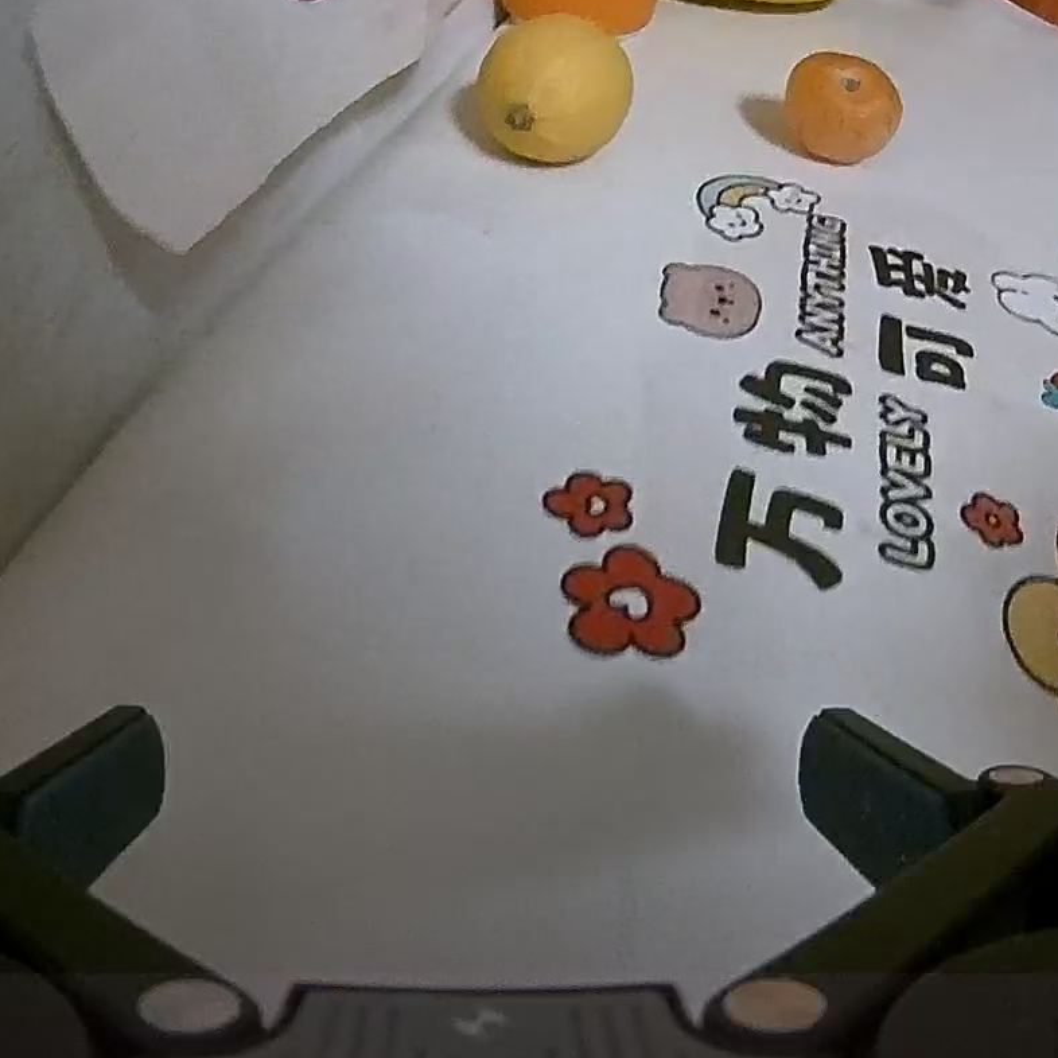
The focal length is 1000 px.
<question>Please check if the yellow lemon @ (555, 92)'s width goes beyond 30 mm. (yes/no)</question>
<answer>yes</answer>
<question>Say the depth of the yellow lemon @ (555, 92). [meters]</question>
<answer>0.327 m</answer>
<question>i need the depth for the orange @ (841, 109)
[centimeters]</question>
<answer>35.5 cm</answer>
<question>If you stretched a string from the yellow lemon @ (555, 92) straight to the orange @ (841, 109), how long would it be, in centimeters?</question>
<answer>11.9 cm</answer>
